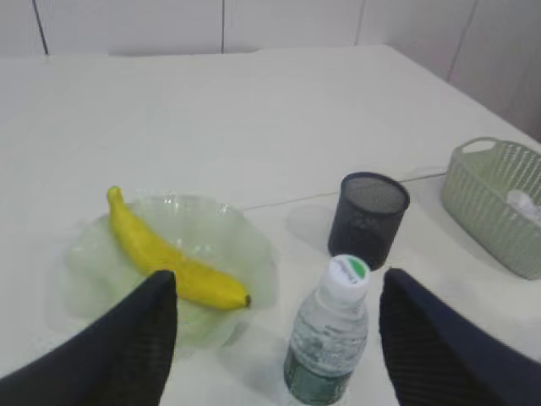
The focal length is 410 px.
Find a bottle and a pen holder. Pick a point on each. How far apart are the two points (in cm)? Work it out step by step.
Bottle: pixel (330, 334), depth ~ 31.1 cm
Pen holder: pixel (368, 216), depth ~ 47.8 cm
Offset in the image plane ~ 10.3 cm
Depth offset = 47.8 - 31.1 = 16.7 cm
Straight-line distance = sqrt(offset in the image plane**2 + depth offset**2) = sqrt(10.3**2 + 16.7**2) = 19.6 cm
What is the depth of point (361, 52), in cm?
117.8
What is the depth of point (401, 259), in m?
0.560
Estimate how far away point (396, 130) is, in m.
0.842
